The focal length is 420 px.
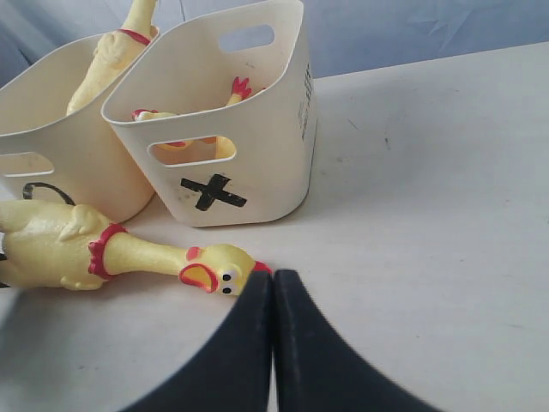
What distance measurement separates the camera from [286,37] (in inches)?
20.27

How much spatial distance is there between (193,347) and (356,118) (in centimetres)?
33.2

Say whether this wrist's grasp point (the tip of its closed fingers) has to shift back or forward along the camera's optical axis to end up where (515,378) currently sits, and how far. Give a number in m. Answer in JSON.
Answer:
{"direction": "forward", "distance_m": 0.144}

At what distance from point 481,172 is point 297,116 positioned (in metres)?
0.183

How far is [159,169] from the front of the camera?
38.7 centimetres

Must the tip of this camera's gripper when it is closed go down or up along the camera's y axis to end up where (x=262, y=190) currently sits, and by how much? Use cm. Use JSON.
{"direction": "up", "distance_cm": 2.9}

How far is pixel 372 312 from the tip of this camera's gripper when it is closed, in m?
0.226

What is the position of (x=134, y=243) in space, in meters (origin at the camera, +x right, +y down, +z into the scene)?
(-0.129, 0.051, 0.393)

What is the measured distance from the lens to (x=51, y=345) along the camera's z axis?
1.248ft

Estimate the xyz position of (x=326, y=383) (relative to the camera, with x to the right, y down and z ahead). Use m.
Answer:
(0.008, 0.030, 0.065)

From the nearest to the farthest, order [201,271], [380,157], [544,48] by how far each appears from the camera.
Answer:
[201,271] < [380,157] < [544,48]

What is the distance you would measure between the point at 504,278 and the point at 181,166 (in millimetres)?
276

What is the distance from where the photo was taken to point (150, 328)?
36.6 cm

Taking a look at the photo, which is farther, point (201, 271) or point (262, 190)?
point (262, 190)

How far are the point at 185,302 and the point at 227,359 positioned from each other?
320 mm

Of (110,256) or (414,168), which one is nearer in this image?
(110,256)

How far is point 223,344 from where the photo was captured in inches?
3.11

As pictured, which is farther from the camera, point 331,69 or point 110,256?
point 331,69

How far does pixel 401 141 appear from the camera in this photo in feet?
1.553

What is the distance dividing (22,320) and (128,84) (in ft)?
0.831

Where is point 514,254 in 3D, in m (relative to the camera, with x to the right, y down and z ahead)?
(0.186, 0.051, 0.329)

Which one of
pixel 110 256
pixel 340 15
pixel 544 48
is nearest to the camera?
pixel 110 256

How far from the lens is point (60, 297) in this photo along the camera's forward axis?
1.393 ft

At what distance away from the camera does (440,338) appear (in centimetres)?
29.5

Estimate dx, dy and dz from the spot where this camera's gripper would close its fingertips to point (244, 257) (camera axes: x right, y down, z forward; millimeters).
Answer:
(-23, 26, 234)

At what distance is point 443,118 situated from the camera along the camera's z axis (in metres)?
0.484

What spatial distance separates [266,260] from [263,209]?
5.0 cm
